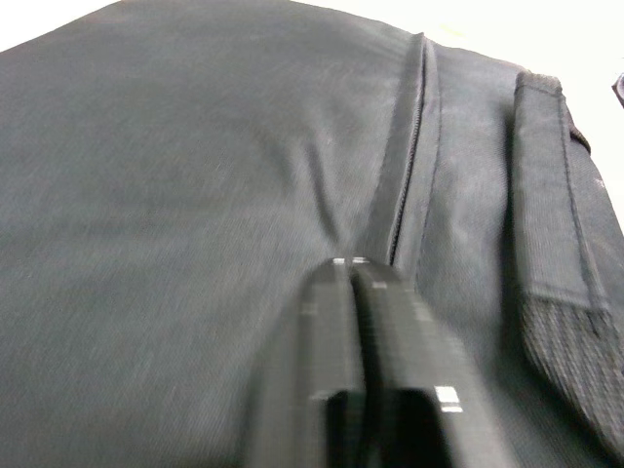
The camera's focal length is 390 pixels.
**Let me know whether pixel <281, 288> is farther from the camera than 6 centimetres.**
yep

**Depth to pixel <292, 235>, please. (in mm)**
110 millimetres

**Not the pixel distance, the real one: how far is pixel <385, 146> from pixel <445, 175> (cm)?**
2.4 centimetres

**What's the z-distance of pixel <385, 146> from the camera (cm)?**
14.0 centimetres

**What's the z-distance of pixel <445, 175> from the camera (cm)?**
14.0 centimetres

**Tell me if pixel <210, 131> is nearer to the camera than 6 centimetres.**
nope

